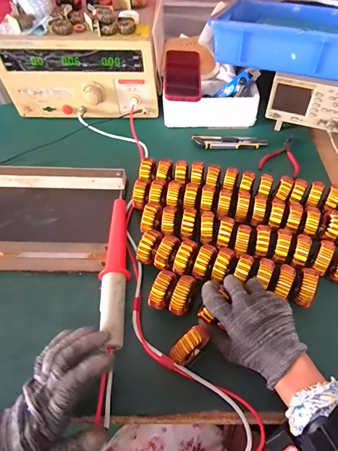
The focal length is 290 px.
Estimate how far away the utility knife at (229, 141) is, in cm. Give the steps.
Edges: (192, 141), (268, 144)
Physical size across the line of sight ≈ 16.3 cm
Size in pixels = √((268 − 192)² + (144 − 141)²) = 76 px
Distance from the camera = focal length × physical size ÷ size in pixels = 290 × 16.3 ÷ 76 = 62.2 cm
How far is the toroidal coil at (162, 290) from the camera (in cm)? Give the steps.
Edges: (169, 270), (155, 309)
Physical size across the line of sight ≈ 5.6 cm
Size in pixels = √((169 − 155)² + (309 − 270)²) = 41 px
Distance from the camera = focal length × physical size ÷ size in pixels = 290 × 5.6 ÷ 41 = 39.6 cm
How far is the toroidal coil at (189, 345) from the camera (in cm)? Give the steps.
Edges: (206, 328), (175, 362)
Physical size across the line of sight ≈ 5.6 cm
Size in pixels = √((206 − 175)² + (362 − 328)²) = 46 px
Distance from the camera = focal length × physical size ÷ size in pixels = 290 × 5.6 ÷ 46 = 35.3 cm
